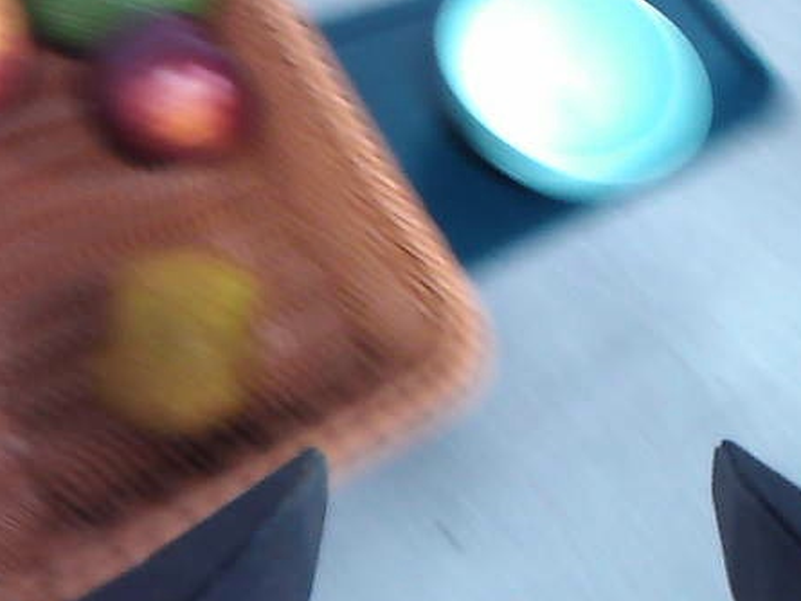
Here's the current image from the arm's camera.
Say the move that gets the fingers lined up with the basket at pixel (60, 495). Left 6.7 inches and down 4.4 inches
